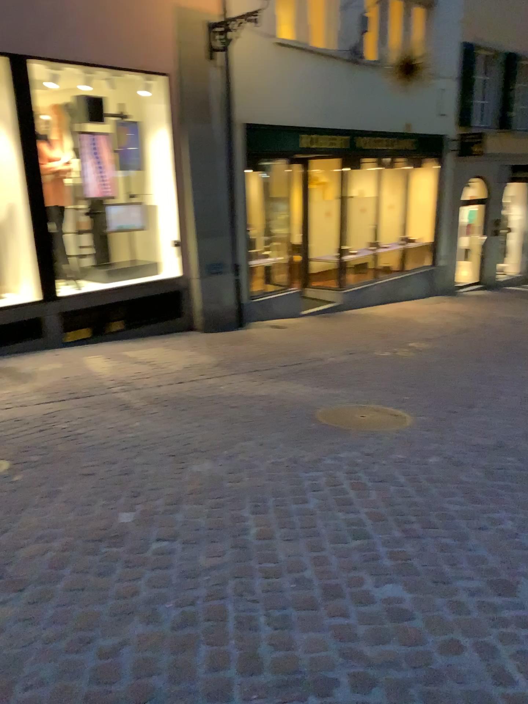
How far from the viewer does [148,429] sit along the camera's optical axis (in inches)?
154

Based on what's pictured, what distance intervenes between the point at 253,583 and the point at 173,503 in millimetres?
758

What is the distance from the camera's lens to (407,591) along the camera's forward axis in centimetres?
213

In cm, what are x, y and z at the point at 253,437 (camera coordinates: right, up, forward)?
(-6, -60, 375)

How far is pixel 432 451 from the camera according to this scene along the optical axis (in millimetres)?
3541

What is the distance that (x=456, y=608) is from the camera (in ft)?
6.68

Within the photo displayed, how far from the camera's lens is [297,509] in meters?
2.75

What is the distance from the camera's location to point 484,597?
2098 mm

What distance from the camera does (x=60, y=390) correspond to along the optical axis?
16.2ft

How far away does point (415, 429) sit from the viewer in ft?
13.1

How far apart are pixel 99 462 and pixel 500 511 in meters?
2.13

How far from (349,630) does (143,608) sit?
701 mm

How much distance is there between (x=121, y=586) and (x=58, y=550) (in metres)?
0.39

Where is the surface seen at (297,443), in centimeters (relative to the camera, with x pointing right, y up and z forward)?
(21, -62, 365)

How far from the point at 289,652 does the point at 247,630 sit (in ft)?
0.53

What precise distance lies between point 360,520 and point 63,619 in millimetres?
1326

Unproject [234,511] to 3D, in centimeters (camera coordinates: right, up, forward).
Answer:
(-14, -78, 271)

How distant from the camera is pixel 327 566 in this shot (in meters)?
2.28
